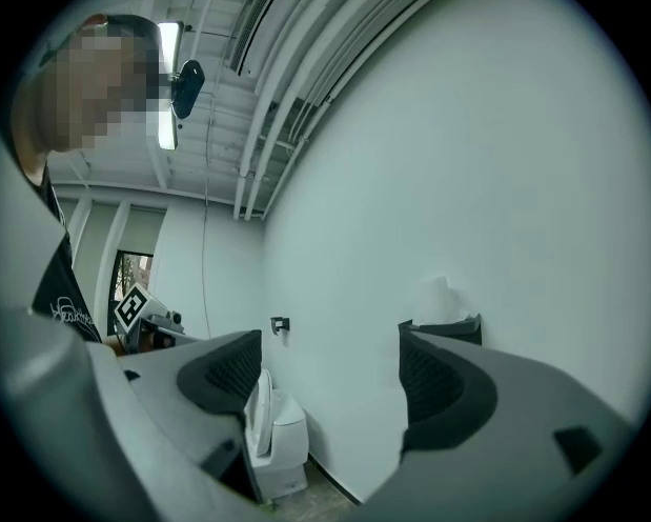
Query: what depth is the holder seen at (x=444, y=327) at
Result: Maybe 0.8 ft.
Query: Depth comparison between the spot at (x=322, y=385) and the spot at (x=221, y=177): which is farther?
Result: The spot at (x=221, y=177) sits farther back.
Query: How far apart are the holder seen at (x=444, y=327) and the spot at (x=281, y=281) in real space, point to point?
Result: Around 4.3 ft, point to point.
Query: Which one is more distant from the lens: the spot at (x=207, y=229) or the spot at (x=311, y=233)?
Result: Looks like the spot at (x=207, y=229).
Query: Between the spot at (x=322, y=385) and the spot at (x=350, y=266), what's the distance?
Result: approx 2.1 ft
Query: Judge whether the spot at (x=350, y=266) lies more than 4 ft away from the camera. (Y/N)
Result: N.
